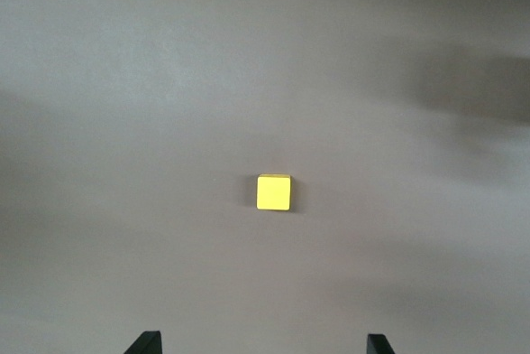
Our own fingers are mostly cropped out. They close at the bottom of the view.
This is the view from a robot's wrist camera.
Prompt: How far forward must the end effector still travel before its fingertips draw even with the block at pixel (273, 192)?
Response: Estimated 375 mm.

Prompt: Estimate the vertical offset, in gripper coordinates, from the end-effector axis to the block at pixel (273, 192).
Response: The gripper should go 51 mm up.

